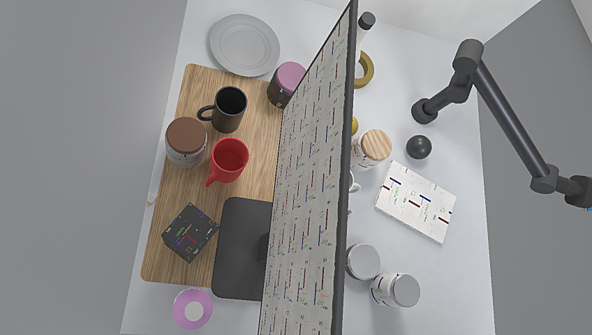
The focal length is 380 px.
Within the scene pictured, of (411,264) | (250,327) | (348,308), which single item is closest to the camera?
(250,327)

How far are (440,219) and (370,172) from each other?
0.227 m

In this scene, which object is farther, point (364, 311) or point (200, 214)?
point (364, 311)

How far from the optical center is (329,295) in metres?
0.384

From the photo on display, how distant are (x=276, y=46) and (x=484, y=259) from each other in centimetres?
80.1

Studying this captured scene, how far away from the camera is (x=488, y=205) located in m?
2.221

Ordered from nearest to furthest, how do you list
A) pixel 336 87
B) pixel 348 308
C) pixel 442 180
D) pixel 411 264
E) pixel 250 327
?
pixel 336 87 → pixel 250 327 → pixel 348 308 → pixel 411 264 → pixel 442 180

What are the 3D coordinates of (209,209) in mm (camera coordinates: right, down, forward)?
(-194, 94, 843)

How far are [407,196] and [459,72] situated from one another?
0.330 meters

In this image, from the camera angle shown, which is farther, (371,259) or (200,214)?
(371,259)

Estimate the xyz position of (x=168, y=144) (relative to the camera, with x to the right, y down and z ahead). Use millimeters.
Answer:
(-256, -47, 756)

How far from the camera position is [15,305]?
56.73 inches

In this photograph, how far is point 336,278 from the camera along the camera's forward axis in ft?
1.231

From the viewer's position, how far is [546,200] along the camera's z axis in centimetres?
236.2

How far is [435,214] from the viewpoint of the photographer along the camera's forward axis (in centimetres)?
99.7

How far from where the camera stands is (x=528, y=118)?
2512 millimetres

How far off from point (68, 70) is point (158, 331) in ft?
4.829

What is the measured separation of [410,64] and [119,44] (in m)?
1.426

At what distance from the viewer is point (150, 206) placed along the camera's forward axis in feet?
2.655

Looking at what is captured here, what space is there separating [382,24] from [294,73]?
0.424 meters

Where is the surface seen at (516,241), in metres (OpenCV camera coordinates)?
(1.291, 0.436, 2.208)

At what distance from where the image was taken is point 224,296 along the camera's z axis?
31.25 inches
